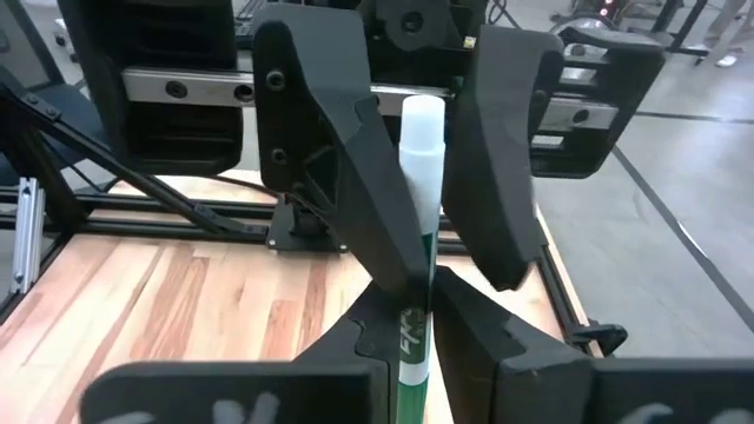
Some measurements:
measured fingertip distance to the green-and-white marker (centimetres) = 5.1
